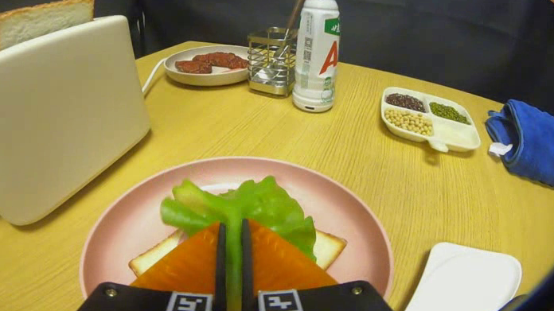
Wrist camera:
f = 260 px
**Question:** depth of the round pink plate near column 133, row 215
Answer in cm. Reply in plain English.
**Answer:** Relative to the camera, the round pink plate near column 133, row 215 sits at a depth of 18.2 centimetres.

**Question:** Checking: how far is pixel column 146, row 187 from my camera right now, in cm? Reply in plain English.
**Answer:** From where the picture was taken, pixel column 146, row 187 is about 19.5 centimetres away.

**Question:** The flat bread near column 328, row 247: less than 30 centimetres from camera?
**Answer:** yes

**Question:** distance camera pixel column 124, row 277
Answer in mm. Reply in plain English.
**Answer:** Along the camera's viewing axis, pixel column 124, row 277 is 141 millimetres out.

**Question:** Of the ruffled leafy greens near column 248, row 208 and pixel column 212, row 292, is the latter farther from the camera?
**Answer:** no

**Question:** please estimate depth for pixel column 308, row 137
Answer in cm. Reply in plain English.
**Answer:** Pixel column 308, row 137 is at a depth of 32.9 centimetres.

